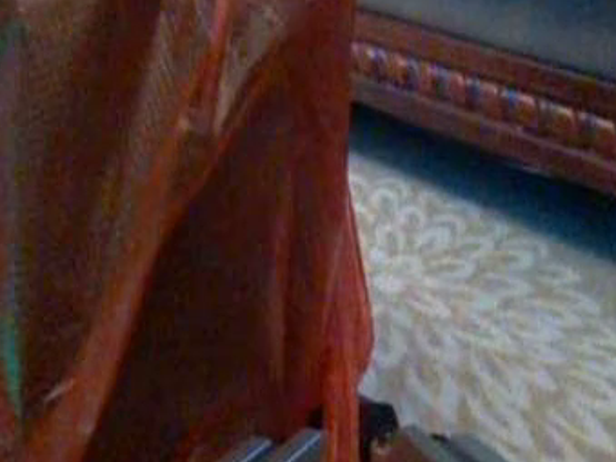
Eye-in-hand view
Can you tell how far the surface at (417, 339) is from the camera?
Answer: That's 19.7 inches.
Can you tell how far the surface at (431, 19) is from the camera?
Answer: That's 26.5 inches.
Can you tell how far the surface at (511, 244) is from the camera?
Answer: That's 25.4 inches.
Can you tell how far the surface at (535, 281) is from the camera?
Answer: That's 23.4 inches.
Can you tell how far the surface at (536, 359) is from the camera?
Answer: That's 19.7 inches.
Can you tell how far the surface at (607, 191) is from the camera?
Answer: That's 23.2 inches.
